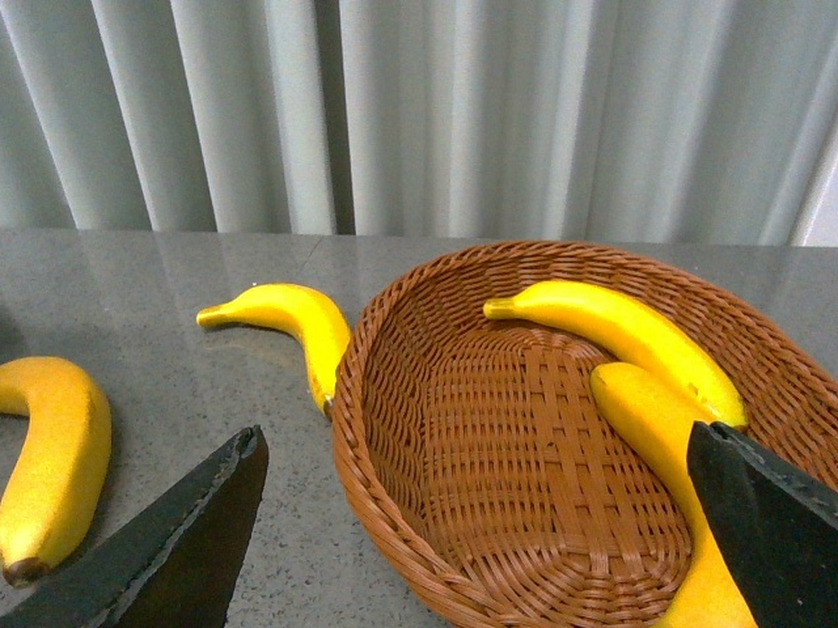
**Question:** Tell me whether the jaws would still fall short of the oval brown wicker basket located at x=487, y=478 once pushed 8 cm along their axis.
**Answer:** yes

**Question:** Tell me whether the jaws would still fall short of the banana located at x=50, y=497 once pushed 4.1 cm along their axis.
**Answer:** yes

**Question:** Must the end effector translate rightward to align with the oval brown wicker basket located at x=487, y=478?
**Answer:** yes

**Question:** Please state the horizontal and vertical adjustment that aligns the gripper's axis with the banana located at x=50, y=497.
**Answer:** left by 18.6 cm; down by 12.9 cm

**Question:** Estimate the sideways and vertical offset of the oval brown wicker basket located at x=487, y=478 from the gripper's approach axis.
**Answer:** right by 2.9 cm; down by 14.7 cm

